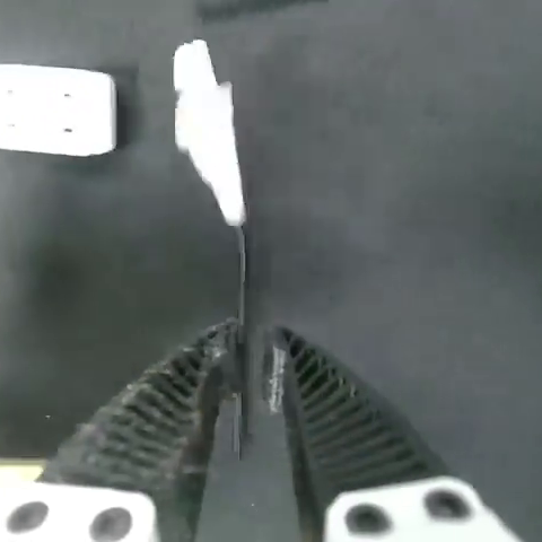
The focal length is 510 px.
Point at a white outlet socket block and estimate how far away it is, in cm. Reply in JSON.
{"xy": [15, 106], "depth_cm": 18.9}
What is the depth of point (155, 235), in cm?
22.0
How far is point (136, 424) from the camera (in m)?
0.09
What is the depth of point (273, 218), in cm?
21.4
